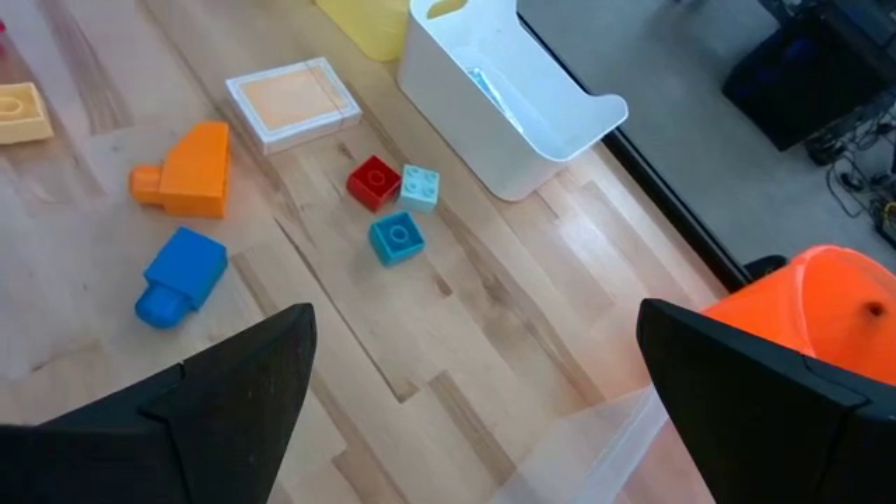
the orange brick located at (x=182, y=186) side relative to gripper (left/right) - left
